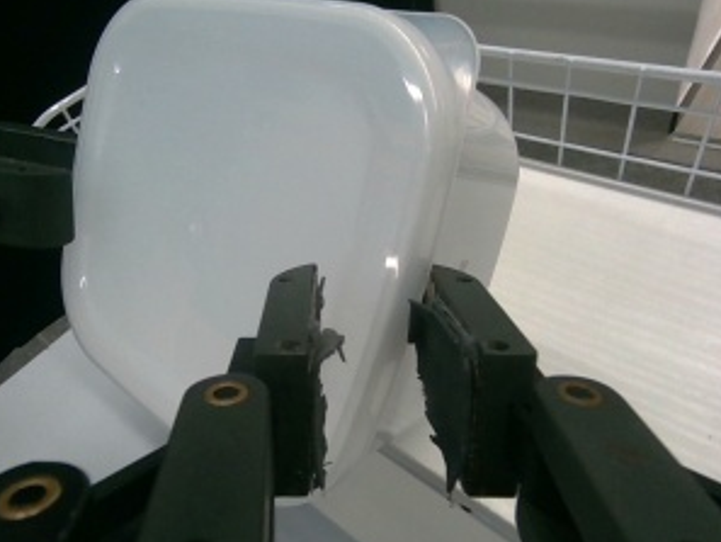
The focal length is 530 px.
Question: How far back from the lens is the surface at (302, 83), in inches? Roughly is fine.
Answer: About 5 in.

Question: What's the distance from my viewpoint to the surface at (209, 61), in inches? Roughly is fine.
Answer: It's 6 in away.

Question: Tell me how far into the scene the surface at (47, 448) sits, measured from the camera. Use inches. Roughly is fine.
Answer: It's 17 in away.

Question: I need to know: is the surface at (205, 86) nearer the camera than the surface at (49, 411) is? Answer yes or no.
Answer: Yes

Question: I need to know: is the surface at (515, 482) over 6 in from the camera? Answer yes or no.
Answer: No

